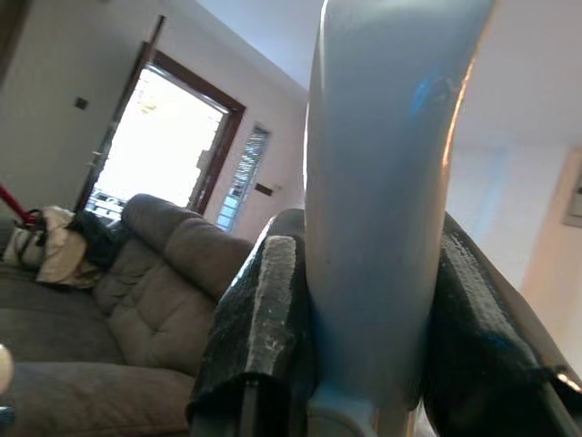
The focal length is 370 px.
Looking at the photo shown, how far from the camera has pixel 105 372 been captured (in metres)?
0.818

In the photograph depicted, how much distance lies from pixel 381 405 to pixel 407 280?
2.3 cm

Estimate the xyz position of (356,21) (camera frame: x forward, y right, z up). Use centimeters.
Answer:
(5.8, 1.0, 3.0)

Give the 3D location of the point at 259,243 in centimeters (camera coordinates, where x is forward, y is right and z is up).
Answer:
(7.1, -0.6, -0.6)

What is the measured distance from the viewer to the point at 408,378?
0.202 ft

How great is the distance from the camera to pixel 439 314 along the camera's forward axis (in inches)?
2.29

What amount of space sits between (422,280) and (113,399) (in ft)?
2.926

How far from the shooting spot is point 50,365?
0.808 m

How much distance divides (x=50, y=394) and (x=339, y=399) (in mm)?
893

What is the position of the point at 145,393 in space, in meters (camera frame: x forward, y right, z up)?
(0.799, -0.323, -0.391)

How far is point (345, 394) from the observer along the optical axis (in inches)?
2.37

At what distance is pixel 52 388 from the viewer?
0.742 meters

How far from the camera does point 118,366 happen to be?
0.863 meters

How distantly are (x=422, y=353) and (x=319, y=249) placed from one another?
25 mm

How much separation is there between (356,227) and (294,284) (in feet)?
0.044

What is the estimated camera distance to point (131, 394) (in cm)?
78.5

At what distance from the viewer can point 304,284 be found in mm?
60
